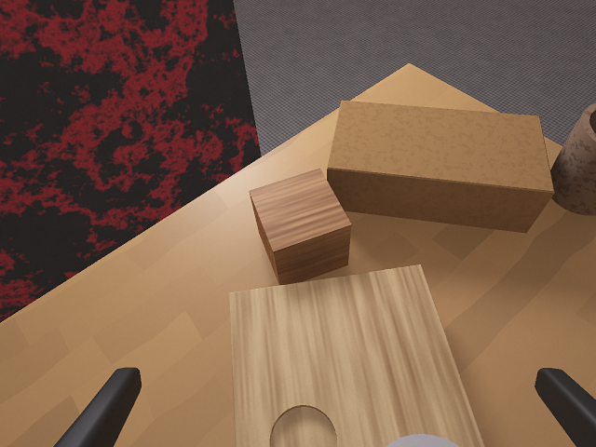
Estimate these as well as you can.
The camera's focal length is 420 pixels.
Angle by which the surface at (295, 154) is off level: 0 degrees
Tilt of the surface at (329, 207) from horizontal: 0 degrees
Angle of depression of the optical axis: 55 degrees
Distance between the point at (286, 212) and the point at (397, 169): 3 inches
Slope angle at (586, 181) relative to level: 87 degrees
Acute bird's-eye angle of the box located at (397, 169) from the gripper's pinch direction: 11 degrees
